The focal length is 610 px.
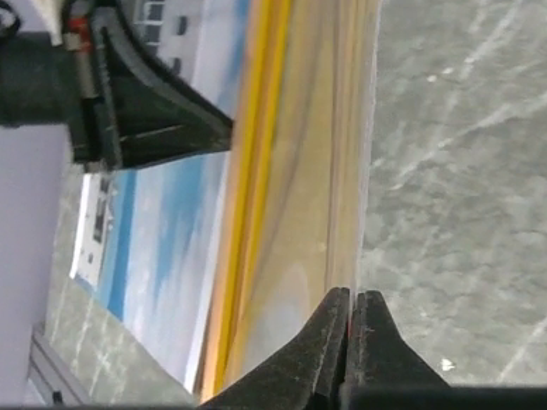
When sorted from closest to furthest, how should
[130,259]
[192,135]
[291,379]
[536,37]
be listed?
[291,379] < [536,37] < [192,135] < [130,259]

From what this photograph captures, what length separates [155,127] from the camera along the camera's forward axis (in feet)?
1.370

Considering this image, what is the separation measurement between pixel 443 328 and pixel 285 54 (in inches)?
8.68

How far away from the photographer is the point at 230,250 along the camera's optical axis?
438mm

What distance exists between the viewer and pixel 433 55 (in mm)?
310

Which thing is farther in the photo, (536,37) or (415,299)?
(415,299)

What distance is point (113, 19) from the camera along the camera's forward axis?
1.241 feet

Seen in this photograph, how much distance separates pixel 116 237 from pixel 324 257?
0.319m

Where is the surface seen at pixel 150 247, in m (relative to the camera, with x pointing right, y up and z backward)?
(-0.107, -0.038, -0.571)

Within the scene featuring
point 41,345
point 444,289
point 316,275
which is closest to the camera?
point 444,289

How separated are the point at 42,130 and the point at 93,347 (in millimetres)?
278

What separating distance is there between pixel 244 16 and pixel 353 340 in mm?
396

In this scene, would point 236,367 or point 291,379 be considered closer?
point 291,379

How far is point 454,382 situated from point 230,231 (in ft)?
0.674

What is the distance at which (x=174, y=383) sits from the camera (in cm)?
52.9

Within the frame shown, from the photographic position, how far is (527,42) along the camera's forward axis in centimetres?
26.3

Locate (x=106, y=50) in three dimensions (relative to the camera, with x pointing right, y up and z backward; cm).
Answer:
(-9.4, 8.9, -37.6)

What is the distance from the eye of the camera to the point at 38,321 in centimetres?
84.8

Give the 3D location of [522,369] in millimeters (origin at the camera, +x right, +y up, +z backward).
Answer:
(110, -73, -255)

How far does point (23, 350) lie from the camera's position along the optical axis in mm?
849

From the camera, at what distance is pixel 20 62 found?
0.379 meters

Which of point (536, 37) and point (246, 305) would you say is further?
point (246, 305)

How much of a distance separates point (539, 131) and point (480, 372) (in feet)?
0.377
